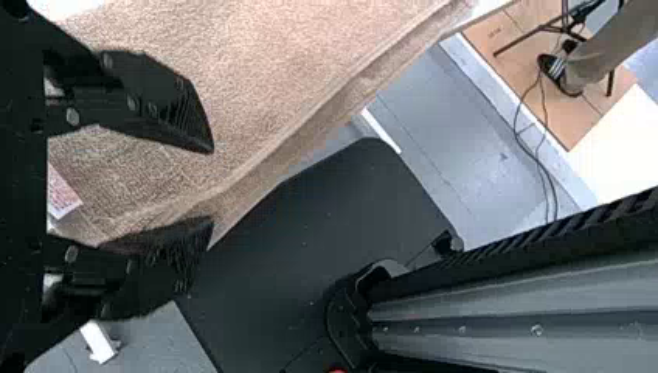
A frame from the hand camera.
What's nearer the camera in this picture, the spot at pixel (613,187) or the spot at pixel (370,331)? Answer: the spot at pixel (370,331)
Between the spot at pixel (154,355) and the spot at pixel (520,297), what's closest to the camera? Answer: the spot at pixel (520,297)
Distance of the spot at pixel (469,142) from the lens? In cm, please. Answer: 144.6cm
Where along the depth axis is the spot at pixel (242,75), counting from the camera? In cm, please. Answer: 24.7cm
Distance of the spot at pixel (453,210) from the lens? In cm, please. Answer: 129.4cm
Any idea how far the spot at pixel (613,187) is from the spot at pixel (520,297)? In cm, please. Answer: 159.8cm
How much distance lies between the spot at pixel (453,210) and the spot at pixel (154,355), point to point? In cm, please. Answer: 108.8cm
